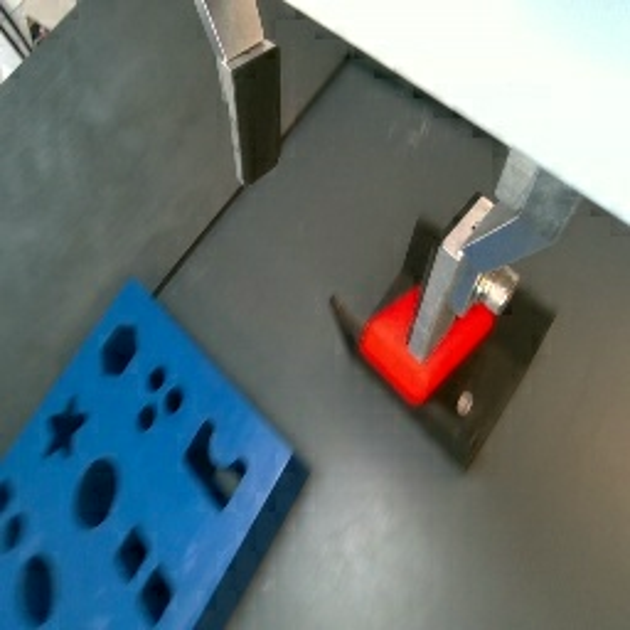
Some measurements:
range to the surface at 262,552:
0.299 metres
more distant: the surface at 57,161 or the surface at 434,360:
The surface at 57,161
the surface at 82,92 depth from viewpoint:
0.391 metres
